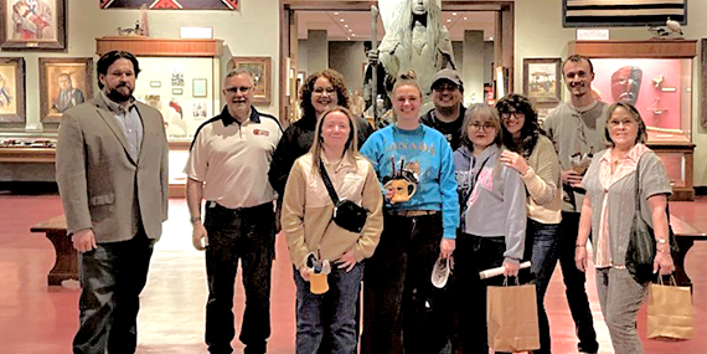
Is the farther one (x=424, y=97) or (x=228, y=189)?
(x=424, y=97)

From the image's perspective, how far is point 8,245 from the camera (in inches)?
388

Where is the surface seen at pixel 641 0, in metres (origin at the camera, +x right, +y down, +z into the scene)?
(4.50, -2.75, 15.16)

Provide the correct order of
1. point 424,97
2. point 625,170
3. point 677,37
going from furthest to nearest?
point 677,37 > point 424,97 > point 625,170

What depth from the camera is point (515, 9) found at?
50.4ft

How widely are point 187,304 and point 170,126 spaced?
8.44m

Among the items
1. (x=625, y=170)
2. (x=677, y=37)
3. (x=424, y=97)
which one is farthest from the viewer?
(x=677, y=37)

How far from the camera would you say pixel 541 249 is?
4863 millimetres

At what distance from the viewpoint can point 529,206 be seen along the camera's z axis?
4833 millimetres

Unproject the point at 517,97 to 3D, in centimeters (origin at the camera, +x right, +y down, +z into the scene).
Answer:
(81, -39, 479)

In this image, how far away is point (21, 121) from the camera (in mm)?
15750

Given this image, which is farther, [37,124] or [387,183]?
[37,124]

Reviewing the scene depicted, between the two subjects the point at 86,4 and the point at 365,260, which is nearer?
the point at 365,260

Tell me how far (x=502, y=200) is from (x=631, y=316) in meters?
0.79

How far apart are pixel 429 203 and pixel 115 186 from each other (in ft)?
4.95

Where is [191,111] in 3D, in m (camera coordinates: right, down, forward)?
(-2.51, -1.02, 15.14)

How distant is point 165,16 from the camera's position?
15.4 m

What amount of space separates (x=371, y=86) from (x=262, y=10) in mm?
6838

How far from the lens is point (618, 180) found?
441 centimetres

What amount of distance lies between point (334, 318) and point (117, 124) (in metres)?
1.41

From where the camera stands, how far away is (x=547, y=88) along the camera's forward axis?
1540cm

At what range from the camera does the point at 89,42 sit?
15.6m

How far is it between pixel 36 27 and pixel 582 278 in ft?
40.9
